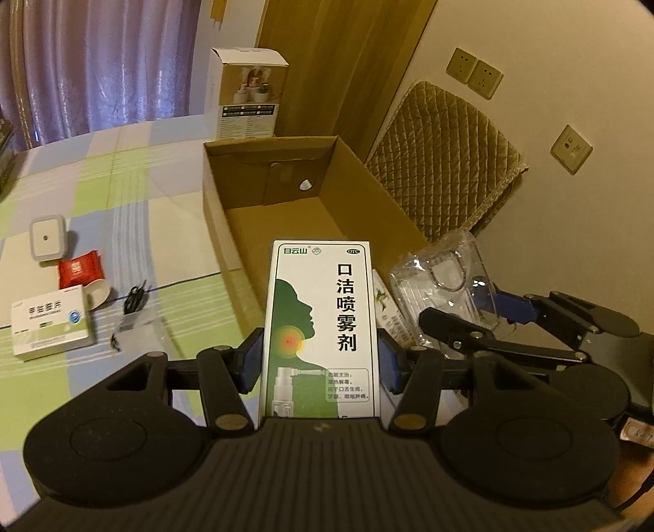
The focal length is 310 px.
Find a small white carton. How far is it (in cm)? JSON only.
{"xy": [321, 366], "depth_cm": 13.4}
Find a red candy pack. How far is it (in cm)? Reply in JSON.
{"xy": [80, 270], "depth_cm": 31.3}
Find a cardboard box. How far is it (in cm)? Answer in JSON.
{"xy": [246, 80], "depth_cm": 48.5}
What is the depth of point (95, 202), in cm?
40.4
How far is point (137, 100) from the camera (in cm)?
115.1
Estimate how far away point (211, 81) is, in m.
0.515
